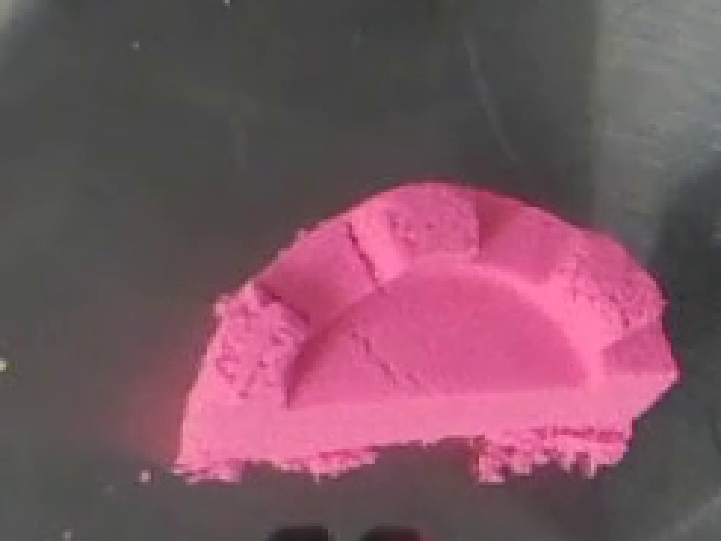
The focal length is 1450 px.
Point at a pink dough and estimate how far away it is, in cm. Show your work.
Pixel: (441, 314)
Opposite edges: (215, 330), (664, 334)
Span in the image = √((664 − 215)² + (334 − 330)²) = 449 px
Real span ≈ 6.1 cm
Depth = focal length × real span / span in the image = 1450 × 6.1 / 449 = 19.7 cm
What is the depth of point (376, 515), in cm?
20.9
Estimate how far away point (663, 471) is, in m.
0.22
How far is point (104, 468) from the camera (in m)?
0.20
